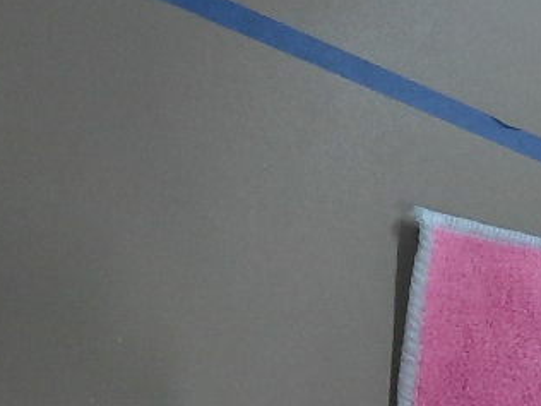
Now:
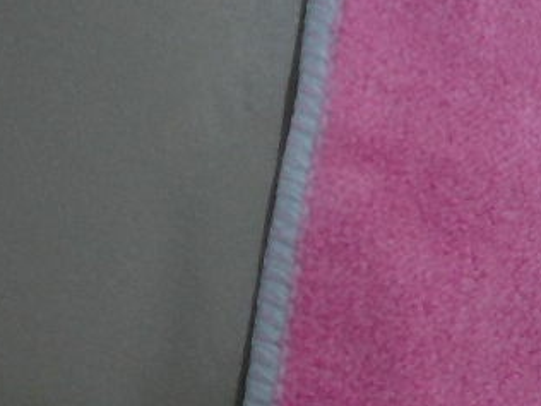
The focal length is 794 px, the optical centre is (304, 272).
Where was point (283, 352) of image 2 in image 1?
out of view
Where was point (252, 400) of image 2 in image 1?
out of view
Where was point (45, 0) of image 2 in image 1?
out of view
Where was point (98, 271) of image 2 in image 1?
out of view
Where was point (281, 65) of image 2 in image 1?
out of view
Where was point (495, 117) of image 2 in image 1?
out of view
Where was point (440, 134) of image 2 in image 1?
out of view
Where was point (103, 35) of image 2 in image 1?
out of view
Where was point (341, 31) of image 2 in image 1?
out of view
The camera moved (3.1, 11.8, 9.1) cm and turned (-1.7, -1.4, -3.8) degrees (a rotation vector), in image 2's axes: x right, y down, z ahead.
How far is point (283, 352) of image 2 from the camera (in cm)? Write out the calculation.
In image 1: out of view, so can't triangulate
Estimated depth ≈ 16.7 cm
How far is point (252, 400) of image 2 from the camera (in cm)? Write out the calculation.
In image 1: out of view, so can't triangulate
Estimated depth ≈ 16.3 cm
